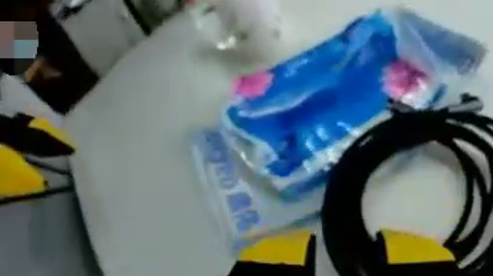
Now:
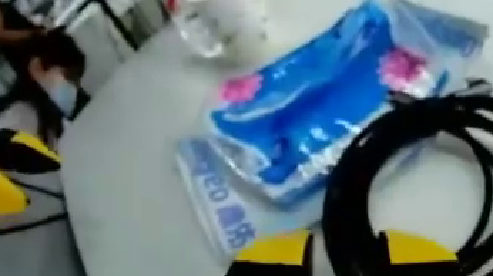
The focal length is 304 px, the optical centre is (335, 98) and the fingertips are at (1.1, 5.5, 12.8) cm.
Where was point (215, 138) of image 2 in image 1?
[228, 131]
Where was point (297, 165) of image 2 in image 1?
[302, 161]
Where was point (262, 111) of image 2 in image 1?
[273, 110]
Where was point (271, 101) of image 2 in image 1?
[281, 100]
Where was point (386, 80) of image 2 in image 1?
[388, 89]
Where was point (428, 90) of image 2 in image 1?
[424, 102]
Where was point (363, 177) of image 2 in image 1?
[360, 176]
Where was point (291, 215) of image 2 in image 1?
[294, 205]
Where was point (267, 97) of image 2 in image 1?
[278, 96]
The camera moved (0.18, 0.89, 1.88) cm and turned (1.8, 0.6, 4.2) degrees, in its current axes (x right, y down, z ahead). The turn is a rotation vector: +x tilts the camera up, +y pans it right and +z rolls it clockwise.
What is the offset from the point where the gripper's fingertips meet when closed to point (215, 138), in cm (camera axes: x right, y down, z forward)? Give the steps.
Match in image 1: (228, 131)
Lens distortion: too large to triangulate
Estimated depth ≈ 15.7 cm
Right of the camera ≈ -6.6 cm
Down from the camera ≈ 2.2 cm
Offset = (right, down, depth) − fingertips = (-6.6, 2.2, 15.7) − (1.1, 5.5, 12.8) = (-7.7, -3.3, 2.9) cm
Between the fingers? no
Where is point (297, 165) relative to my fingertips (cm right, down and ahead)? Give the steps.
Match in image 1: (302, 161)
Lens distortion: small
Corrected for the turn = (302, 161) rotated by (-1.8, -0.6, -4.2) degrees = (304, 173)
Parallax in y = 173 − 165 = 8 px, too small to triangulate
Estimated depth ≈ 15.9 cm
Right of the camera = (x − centre x) × depth ÷ focal length = (297 − 335) × 15.9 ÷ 304 = -2.0 cm
Down from the camera = (y − centre y) × depth ÷ focal length = (165 − 98) × 15.9 ÷ 304 = 3.5 cm
Offset = (right, down, depth) − fingertips = (-2.0, 3.5, 15.9) − (1.1, 5.5, 12.8) = (-3.1, -2.0, 3.1) cm
Between the fingers? no
